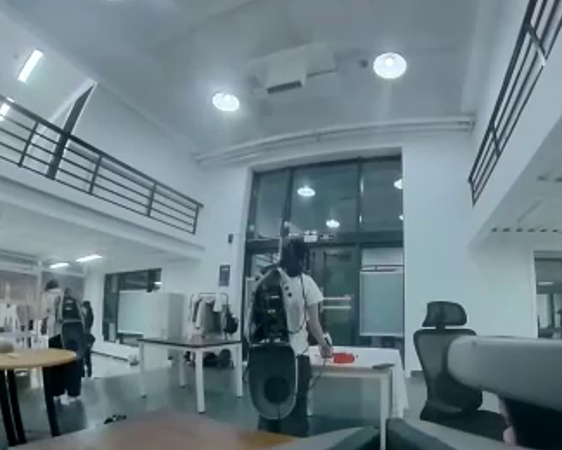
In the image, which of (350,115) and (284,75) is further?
(350,115)

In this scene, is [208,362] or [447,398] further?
[208,362]

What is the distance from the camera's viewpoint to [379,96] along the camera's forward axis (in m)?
4.952

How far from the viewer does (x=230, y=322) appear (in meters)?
5.688

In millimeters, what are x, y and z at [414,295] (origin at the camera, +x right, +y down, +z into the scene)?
(2337, 1202, 4144)

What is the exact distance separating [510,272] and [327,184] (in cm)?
433.1

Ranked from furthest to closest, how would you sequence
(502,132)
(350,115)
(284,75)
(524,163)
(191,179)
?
(191,179) → (350,115) → (284,75) → (502,132) → (524,163)

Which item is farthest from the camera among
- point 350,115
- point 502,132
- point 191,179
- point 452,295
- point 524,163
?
point 191,179

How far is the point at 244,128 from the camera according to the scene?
22.220ft

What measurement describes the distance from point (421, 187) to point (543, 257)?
107.92 inches

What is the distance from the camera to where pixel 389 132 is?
5388 mm

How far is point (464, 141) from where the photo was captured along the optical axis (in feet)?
14.957

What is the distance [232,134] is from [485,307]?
687.5cm

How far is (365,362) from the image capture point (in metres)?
1.650

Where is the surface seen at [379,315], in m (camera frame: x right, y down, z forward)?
(1.838, 1.726, 4.585)

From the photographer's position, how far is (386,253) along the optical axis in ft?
16.208

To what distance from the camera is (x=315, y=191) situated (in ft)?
20.575

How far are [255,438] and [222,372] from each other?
493.5 centimetres

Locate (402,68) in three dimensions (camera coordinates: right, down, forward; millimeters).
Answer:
(1826, -2828, 4116)

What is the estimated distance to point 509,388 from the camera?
0.065 m

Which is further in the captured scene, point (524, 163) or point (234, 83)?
point (234, 83)

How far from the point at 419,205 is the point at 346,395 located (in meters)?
3.721

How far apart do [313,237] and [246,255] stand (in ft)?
6.022
